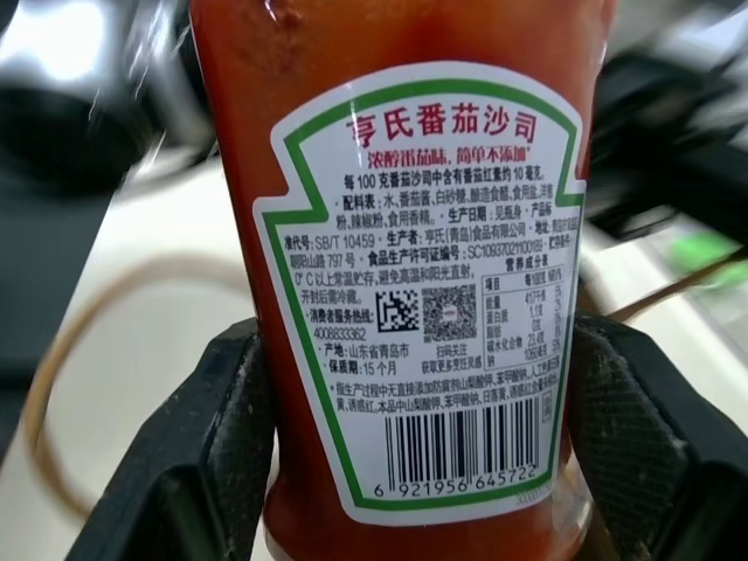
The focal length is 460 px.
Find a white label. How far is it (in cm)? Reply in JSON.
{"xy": [433, 304], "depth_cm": 6.3}
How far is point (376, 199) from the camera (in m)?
0.060
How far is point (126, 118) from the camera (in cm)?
20.7
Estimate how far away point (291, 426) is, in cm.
7.4
